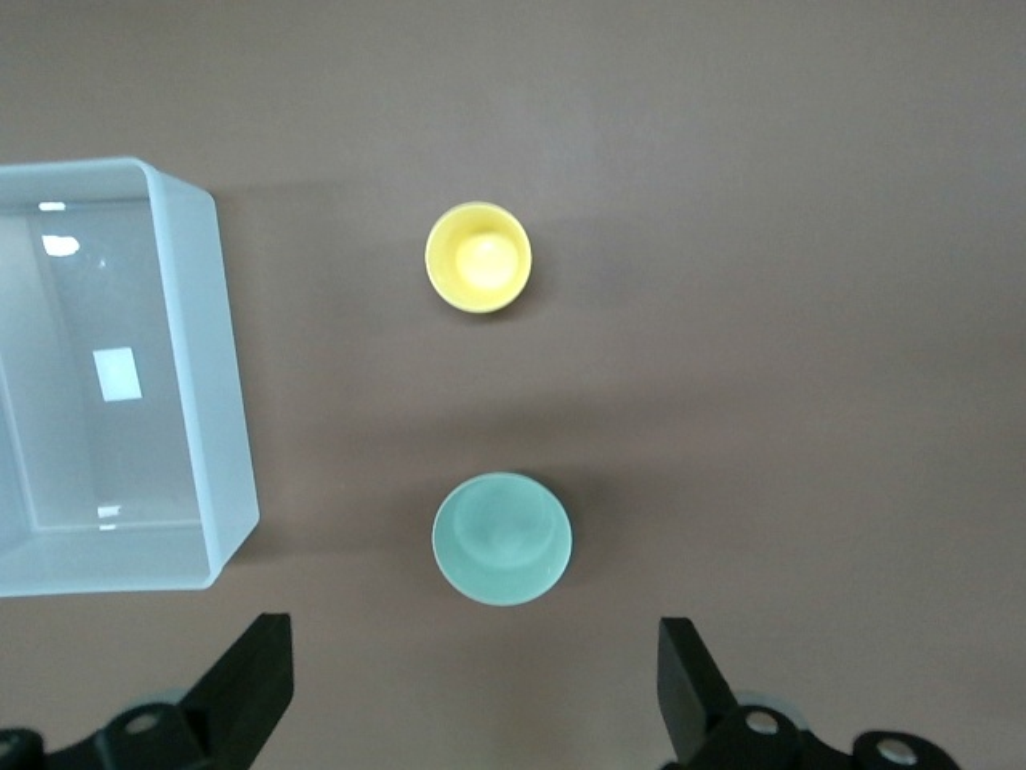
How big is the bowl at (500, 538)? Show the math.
Physical size ≈ 12.6 cm
Edge pixels: (432, 539), (573, 539)
Size in pixels = 573 − 432 = 141 px
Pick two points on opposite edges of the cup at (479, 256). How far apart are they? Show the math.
Physical size ≈ 8.8 cm
Edge pixels: (479, 202), (479, 313)
Size in pixels = 313 − 202 = 111 px
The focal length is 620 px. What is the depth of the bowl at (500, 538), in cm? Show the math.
Depth = focal length × physical size / size in pixels = 620 × 12.6 / 141 = 55.4 cm
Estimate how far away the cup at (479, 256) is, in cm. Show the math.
Depth = focal length × physical size / size in pixels = 620 × 8.8 / 111 = 49.2 cm
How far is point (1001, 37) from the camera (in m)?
0.49
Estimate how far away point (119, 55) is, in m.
0.51
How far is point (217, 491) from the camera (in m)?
0.49
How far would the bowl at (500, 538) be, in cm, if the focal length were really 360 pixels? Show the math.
Depth = focal length × physical size / size in pixels = 360 × 12.6 / 141 = 32.2 cm
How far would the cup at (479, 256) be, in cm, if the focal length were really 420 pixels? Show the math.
Depth = focal length × physical size / size in pixels = 420 × 8.8 / 111 = 33.3 cm
